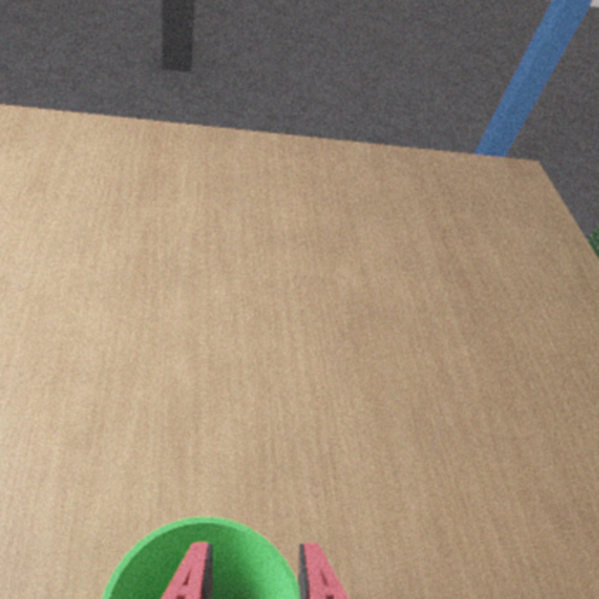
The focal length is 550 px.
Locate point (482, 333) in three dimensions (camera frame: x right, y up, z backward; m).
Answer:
(0.170, -0.033, -0.530)

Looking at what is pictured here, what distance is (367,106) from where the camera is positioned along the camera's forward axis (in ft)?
8.95

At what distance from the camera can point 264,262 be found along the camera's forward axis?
21.11 inches

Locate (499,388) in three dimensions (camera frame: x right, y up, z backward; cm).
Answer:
(17.3, -7.9, -48.8)

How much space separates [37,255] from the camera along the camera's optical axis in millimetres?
484

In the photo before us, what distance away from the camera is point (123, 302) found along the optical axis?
18.41 inches

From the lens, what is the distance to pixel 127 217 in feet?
1.77

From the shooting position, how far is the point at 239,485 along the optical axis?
37.8 centimetres

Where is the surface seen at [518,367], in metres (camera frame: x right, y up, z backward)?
(0.196, -0.063, -0.509)

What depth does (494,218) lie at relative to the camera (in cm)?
66.0

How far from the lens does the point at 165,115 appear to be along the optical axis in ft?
7.71

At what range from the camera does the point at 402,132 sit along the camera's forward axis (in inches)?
103.26

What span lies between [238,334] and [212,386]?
0.193 ft
